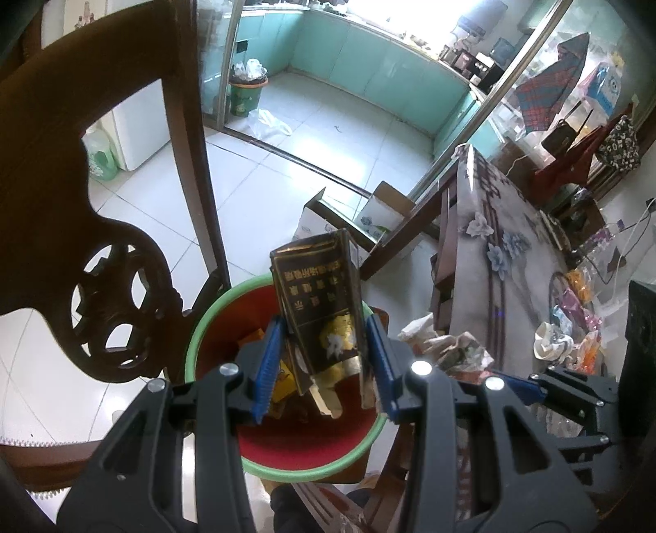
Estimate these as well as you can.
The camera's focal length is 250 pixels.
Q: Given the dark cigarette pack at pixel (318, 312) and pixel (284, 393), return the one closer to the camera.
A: The dark cigarette pack at pixel (318, 312).
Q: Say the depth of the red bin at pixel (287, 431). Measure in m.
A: 0.324 metres.
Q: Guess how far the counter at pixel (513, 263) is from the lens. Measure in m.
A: 0.358 metres.
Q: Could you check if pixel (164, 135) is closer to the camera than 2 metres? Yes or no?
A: Yes.
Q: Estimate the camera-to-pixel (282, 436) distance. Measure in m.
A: 0.307 metres.
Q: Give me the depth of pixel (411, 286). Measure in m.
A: 1.201 metres.
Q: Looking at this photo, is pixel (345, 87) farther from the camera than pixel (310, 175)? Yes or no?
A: Yes.
